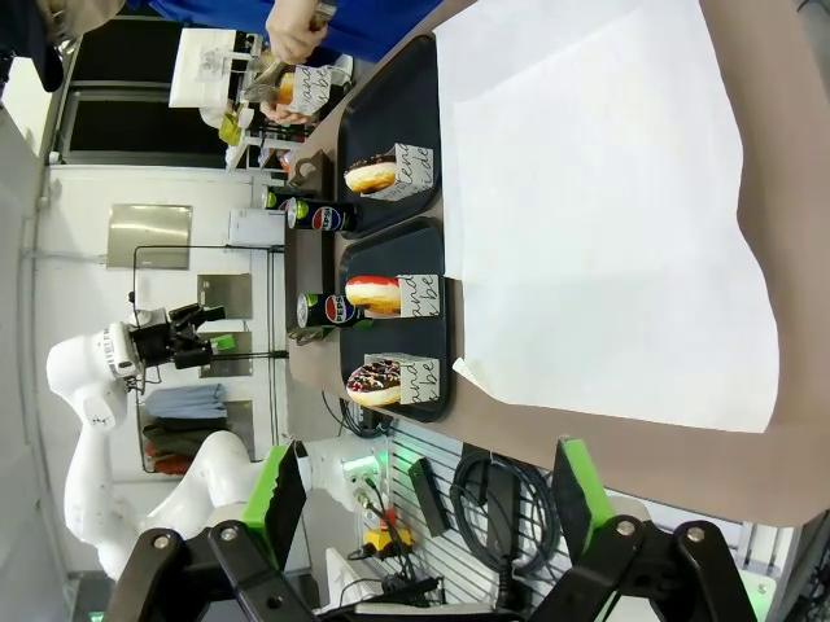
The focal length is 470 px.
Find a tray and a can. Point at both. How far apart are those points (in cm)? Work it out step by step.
Tray: pixel (393, 110), depth ≈ 67.1 cm
Can: pixel (304, 213), depth ≈ 72.5 cm
Gap across the image ≈ 20.8 cm
Depth gap = 72.5 − 67.1 = 5.4 cm
Distance = √(gap across the image² + depth gap²) = √(20.8² + 5.4²) = 21.5 cm
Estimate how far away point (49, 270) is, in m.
2.983
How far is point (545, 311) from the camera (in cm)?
40.9
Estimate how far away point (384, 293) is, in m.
0.561
